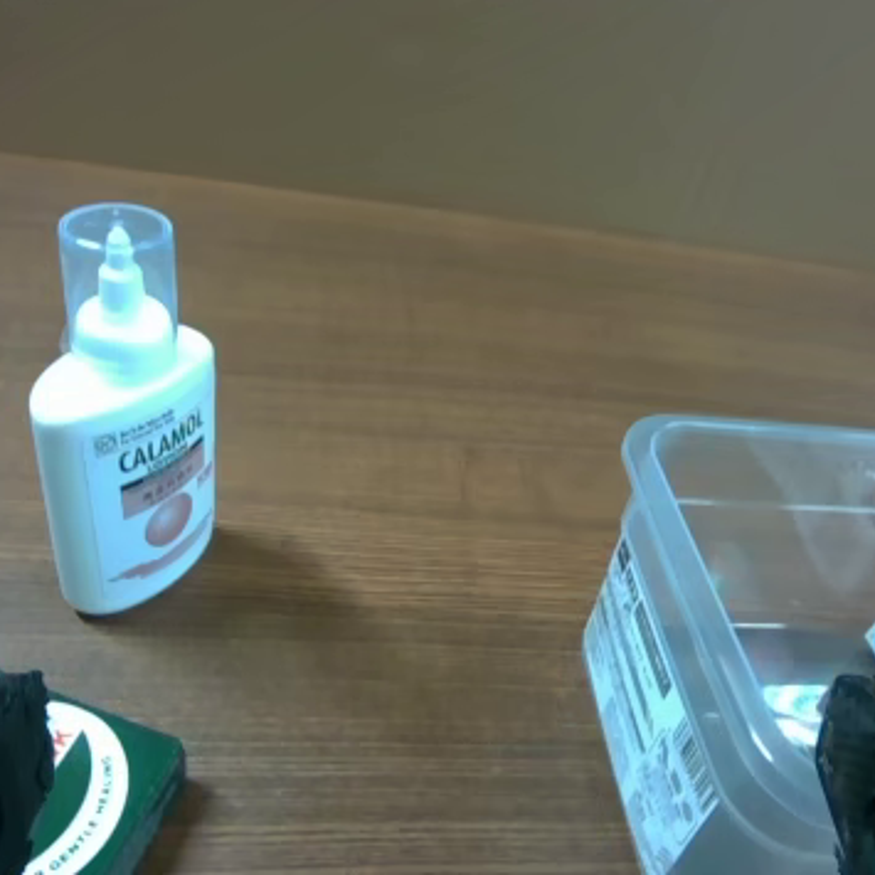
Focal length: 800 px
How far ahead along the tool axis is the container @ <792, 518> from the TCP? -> roughly 6.9 in
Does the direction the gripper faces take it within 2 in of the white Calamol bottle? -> no
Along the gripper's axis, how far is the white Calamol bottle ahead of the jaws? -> roughly 5.5 in
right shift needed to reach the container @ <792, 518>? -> yes
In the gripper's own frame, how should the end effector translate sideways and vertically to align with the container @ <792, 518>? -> 5.0 in right, 3.3 in down
